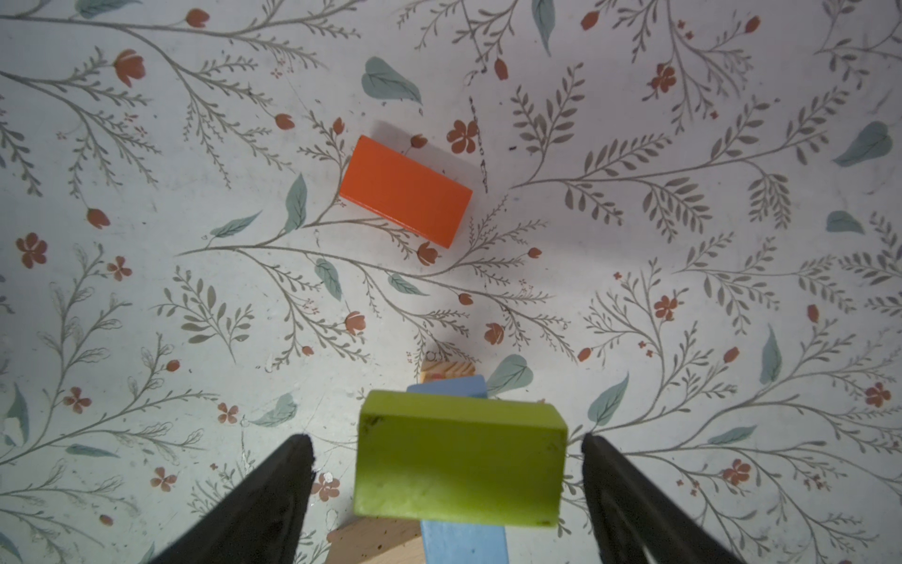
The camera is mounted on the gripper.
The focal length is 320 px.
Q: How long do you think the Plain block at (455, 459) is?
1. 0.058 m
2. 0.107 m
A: 1
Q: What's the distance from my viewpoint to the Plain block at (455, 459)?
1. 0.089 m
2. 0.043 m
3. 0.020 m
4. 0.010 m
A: 1
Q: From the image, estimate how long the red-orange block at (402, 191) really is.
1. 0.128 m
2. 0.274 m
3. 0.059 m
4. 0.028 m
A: 3
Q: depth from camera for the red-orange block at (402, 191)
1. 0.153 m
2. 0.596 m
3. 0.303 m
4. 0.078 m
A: 1
